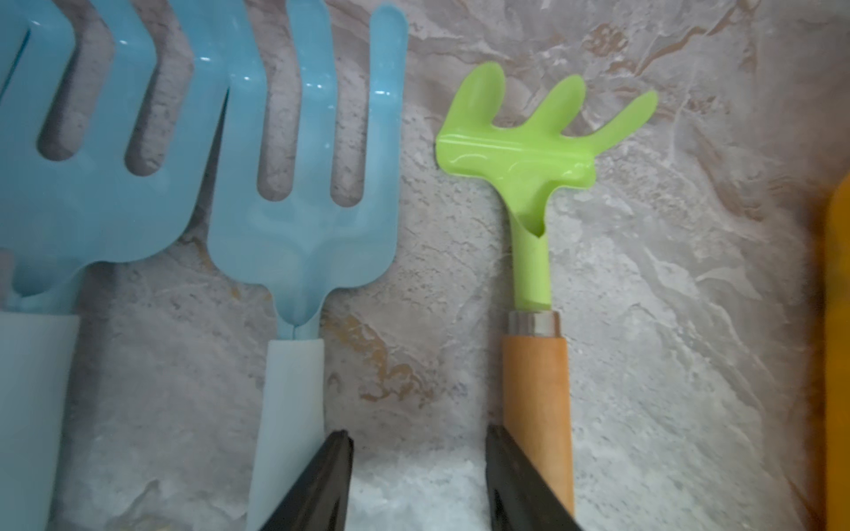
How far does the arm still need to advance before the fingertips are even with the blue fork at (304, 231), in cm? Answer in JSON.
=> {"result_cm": 3.8}
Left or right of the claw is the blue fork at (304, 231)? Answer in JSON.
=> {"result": "left"}
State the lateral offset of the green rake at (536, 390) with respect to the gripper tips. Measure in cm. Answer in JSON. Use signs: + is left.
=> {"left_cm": -4.0}
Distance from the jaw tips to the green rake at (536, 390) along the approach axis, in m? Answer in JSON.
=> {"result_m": 0.011}
